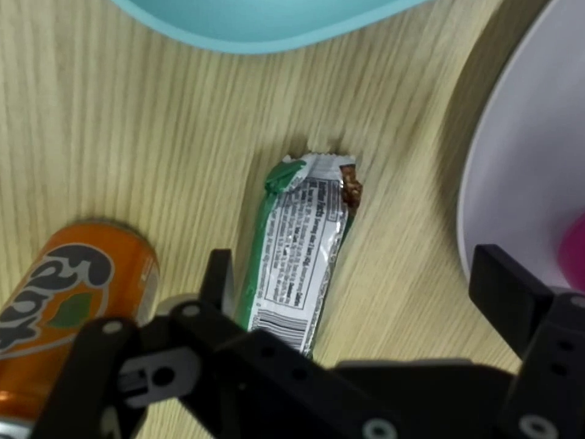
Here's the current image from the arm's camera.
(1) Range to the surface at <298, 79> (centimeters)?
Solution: That's 18.0 cm.
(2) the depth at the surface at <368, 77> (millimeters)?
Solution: Estimated at 182 mm.
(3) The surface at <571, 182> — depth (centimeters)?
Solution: I'd estimate 20.9 cm.
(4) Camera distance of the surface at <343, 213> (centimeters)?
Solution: About 18.7 cm from the camera.
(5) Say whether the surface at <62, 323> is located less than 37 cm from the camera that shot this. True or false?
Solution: true
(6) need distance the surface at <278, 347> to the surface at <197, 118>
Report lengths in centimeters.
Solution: I get 12.1 cm.
